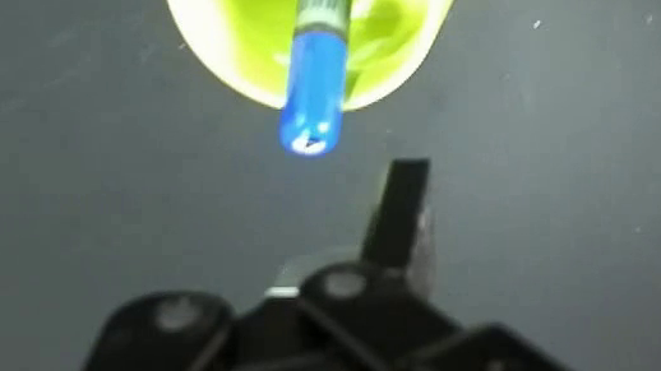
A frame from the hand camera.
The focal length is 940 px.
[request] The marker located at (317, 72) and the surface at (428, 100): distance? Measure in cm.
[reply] 12.0 cm.
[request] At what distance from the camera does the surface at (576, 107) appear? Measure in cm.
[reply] 38.3 cm.
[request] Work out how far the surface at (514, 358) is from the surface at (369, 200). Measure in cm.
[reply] 33.6 cm.
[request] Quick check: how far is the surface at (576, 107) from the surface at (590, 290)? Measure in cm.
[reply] 9.1 cm.
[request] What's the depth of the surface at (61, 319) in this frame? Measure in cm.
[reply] 50.5 cm.
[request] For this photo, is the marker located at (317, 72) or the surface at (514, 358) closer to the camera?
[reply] The surface at (514, 358).
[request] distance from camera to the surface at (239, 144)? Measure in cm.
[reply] 43.3 cm.
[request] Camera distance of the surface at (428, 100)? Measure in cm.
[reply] 39.9 cm.
